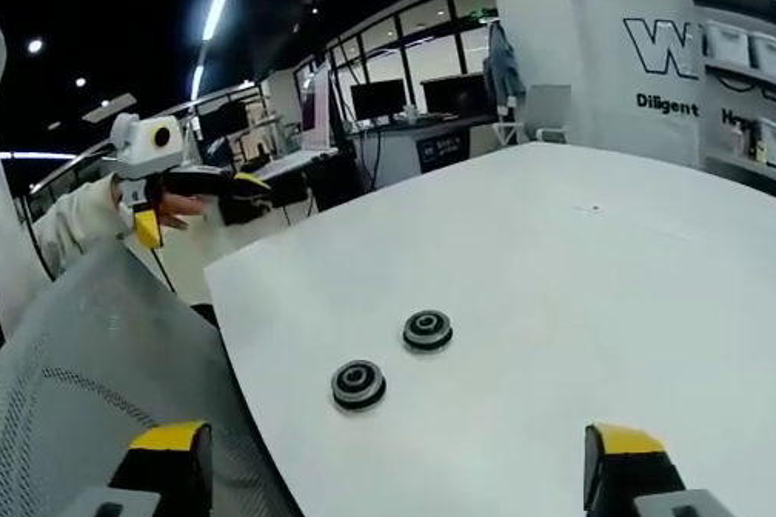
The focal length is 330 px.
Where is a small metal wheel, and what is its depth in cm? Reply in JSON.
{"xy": [359, 383], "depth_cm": 24.0}
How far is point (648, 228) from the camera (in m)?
0.390
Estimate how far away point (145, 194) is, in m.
0.253
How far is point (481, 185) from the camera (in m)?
0.680
